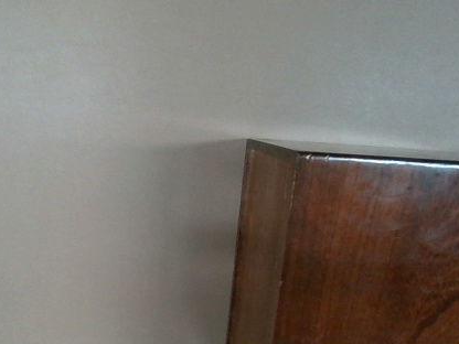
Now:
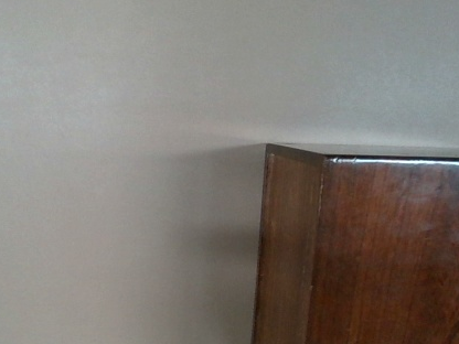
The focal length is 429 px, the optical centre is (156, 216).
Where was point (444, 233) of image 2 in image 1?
[412, 233]
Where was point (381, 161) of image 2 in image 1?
[353, 160]
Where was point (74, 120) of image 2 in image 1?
[55, 109]
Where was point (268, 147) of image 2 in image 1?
[249, 142]
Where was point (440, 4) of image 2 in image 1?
[423, 7]
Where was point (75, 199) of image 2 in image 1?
[54, 188]
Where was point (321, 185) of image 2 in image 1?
[294, 182]
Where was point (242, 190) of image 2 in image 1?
[221, 184]
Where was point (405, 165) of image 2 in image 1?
[376, 165]
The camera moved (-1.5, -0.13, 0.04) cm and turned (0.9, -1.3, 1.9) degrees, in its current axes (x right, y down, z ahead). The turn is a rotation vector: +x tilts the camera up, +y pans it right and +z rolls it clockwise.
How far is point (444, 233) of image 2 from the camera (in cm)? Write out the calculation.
Same point in image 1: (412, 233)
Lens distortion: small
Corrected for the turn = (412, 233) rotated by (-0.9, 1.3, -1.9) degrees = (426, 231)
Disparity in x = 426 - 444 = -18 px
Pixels from centre = 426 - 156 = 270 px
Depth = (focal length * move right - pixels from centre * move ahead) / disparity = (429 * (-1.5) - 270 * 0.04) / (-18) = (-643.5 - 10.8) / (-18) = -654.3 / (-18) = 36.3 cm
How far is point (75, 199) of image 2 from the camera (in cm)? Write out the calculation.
Same point in image 1: (54, 188)
Lens distortion: small
Corrected for the turn = (54, 188) rotated by (-0.9, 1.3, -1.9) degrees = (64, 198)
Disparity in x = 64 - 75 = -11 px
Pixels from centre = 64 - 156 = -92 px
Depth = (focal length * move right - pixels from centre * move ahead) / disparity = (429 * (-1.5) - (-92) * 0.04) / (-11) = (-643.5 - (-3.68)) / (-11) = -639.82 / (-11) = 58.2 cm
